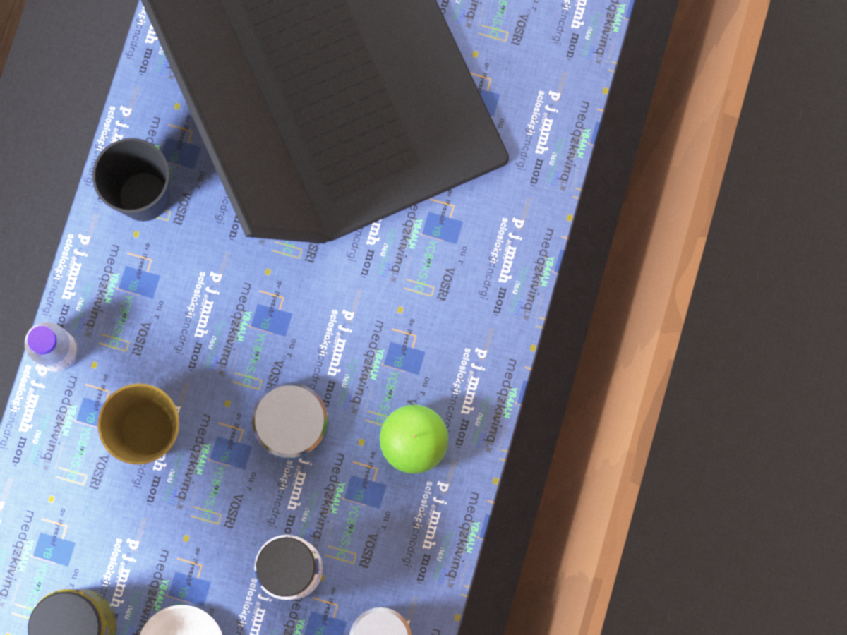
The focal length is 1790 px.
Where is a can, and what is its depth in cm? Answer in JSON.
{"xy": [290, 420], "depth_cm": 199.9}
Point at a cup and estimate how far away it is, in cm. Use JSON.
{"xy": [137, 424], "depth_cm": 202.7}
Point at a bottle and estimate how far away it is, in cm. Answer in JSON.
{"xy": [51, 347], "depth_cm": 194.4}
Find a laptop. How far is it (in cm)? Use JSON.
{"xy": [327, 108], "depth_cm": 207.8}
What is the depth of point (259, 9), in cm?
209.5
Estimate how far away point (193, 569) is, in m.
2.01
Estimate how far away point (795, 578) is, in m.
2.78
